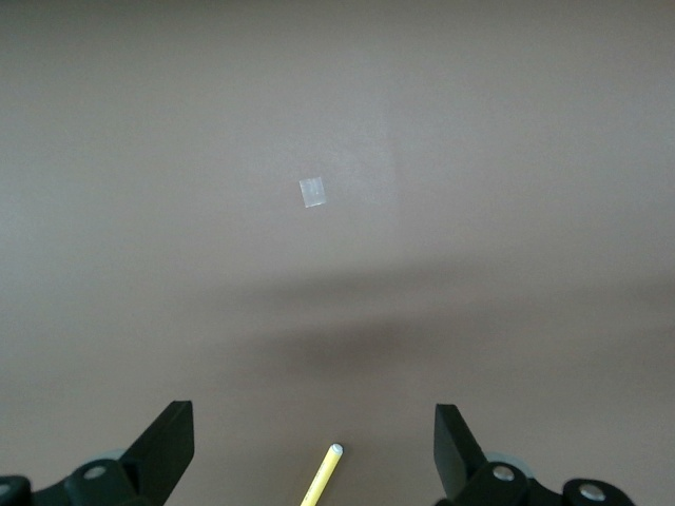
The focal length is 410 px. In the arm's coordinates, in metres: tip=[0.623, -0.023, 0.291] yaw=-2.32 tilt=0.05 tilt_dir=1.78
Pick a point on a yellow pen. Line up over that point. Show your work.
Yellow pen: at (327, 468)
Spot straight below the gripper: (339, 277)
Offset right in the picture ≈ -0.019 m
Offset up in the picture ≈ -0.226 m
Picture right, in the arm's axes = (cos(yaw), sin(yaw)) = (cos(-2.32), sin(-2.32)) = (-0.681, -0.732)
Picture up, in the arm's axes = (-sin(yaw), cos(yaw)) = (0.732, -0.681)
Move = offset right * picture right + offset up * picture up = -0.019 * (-0.681, -0.732) + (-0.226) * (0.732, -0.681) = (-0.152, 0.168) m
New position = tip + move = (0.623, -0.023) + (-0.152, 0.168) = (0.471, 0.145) m
Distance to move = sqrt((-0.152)^2 + 0.168^2) = 0.227 m
Lined up to begin with (within 0.02 m)? 0.227 >= 0.02, so no
